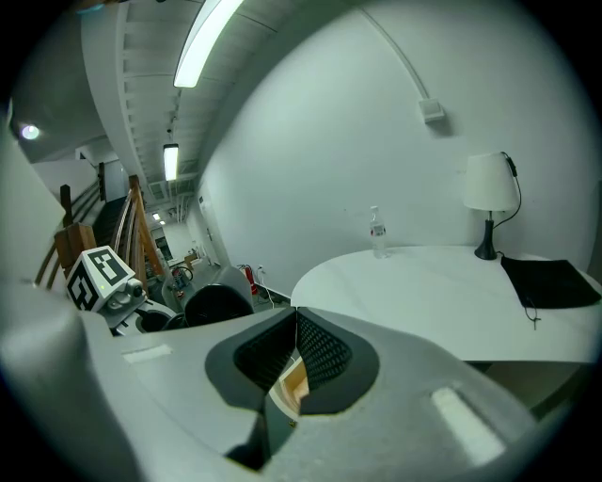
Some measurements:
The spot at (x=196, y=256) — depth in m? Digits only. 4.70
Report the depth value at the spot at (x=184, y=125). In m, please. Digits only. 1.32
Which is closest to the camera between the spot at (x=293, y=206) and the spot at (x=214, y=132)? spot at (x=293, y=206)
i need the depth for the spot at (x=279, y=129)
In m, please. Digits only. 0.86
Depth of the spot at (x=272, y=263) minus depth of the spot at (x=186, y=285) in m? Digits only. -1.42
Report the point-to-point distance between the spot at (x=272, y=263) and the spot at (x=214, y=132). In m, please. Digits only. 1.93
